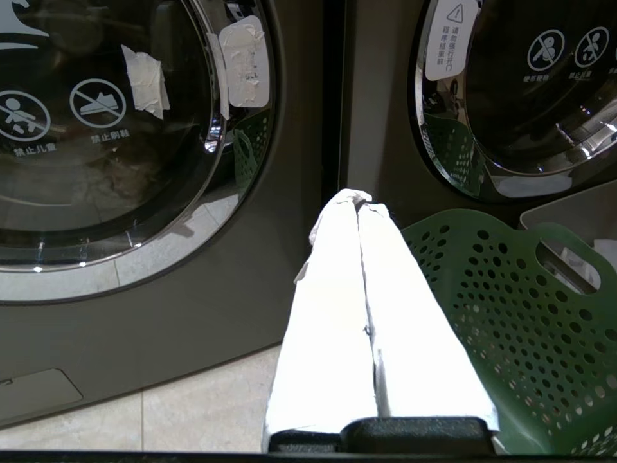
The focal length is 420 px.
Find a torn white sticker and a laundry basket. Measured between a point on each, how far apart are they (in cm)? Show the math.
Torn white sticker: pixel (241, 37), depth ≈ 42.0 cm
Laundry basket: pixel (576, 368), depth ≈ 60.3 cm
Gap in the image plane ≈ 60.2 cm
Depth gap = 60.3 - 42.0 = 18.3 cm
Total distance = sqrt(gap in the image plane^2 + depth gap^2) = sqrt(60.2^2 + 18.3^2) = 62.9 cm
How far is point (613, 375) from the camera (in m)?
0.547
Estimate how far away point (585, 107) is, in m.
0.627
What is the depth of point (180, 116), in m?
0.457
